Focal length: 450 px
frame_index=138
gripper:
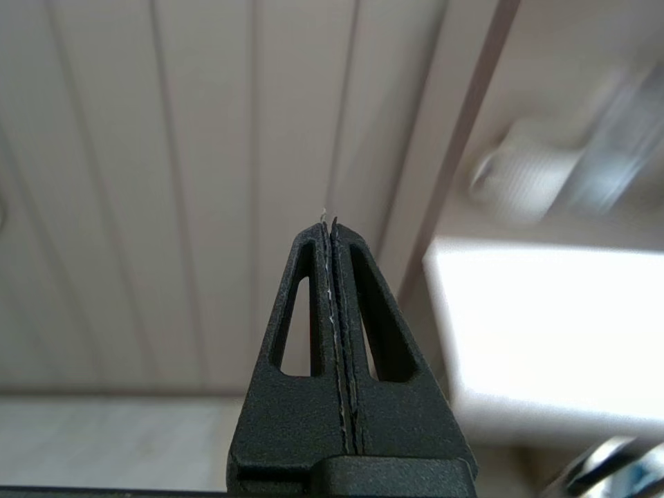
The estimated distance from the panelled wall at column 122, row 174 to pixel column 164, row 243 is 15.8 centimetres.
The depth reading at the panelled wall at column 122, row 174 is 69.5 centimetres.
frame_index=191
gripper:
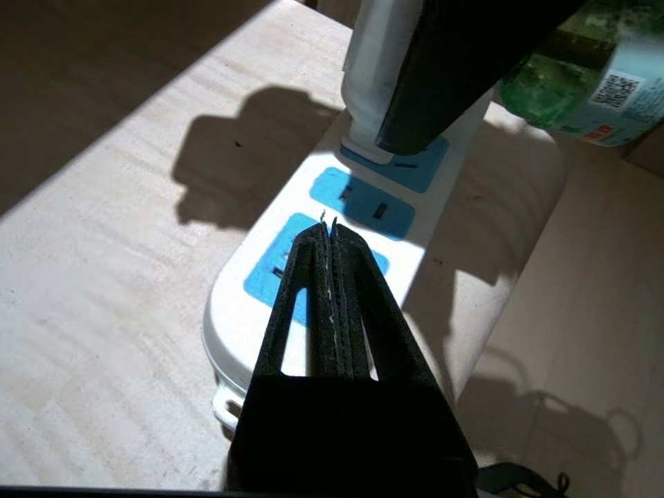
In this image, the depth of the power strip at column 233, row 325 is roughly 12.9 centimetres.
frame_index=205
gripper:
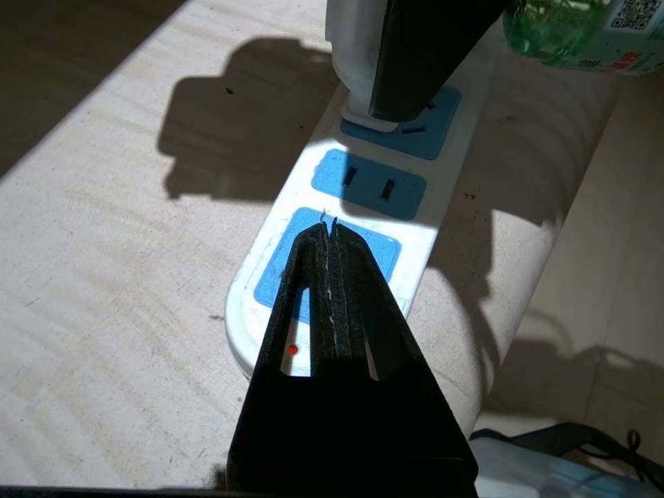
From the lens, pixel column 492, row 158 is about 20.4 centimetres away.
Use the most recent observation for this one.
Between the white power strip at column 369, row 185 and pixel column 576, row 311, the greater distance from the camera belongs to pixel column 576, row 311.
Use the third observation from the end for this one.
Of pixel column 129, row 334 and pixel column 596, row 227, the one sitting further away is pixel column 129, row 334.
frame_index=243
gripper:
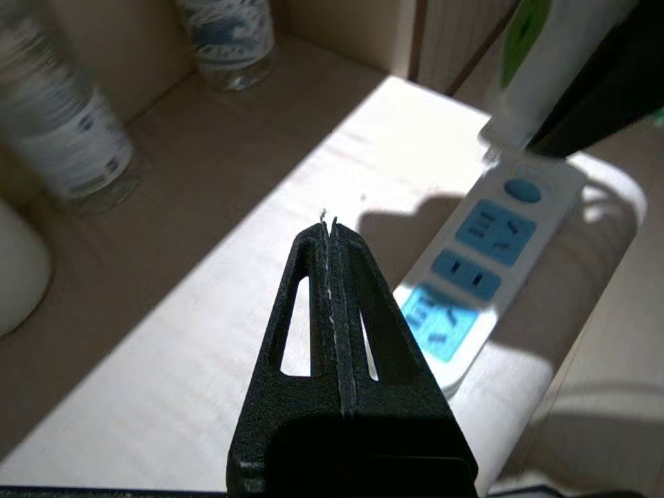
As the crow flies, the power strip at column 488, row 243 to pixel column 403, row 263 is 5.4 centimetres.
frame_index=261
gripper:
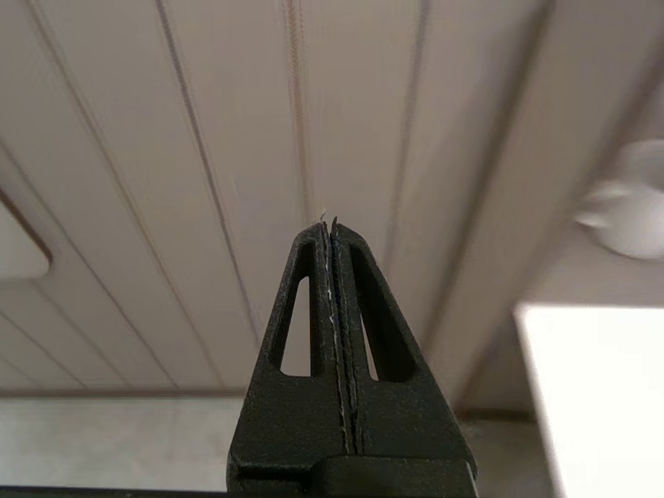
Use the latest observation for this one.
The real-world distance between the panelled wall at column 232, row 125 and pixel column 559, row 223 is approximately 36.3 centimetres.
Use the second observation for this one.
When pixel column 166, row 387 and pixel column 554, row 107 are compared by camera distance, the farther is pixel column 166, row 387.
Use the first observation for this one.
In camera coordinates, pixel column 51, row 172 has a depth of 67.9 centimetres.
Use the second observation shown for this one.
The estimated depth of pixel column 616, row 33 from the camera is 12.5 centimetres.
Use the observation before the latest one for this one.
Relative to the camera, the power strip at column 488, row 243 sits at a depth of 27.9 centimetres.
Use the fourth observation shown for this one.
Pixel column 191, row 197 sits 34.8 centimetres from the camera.
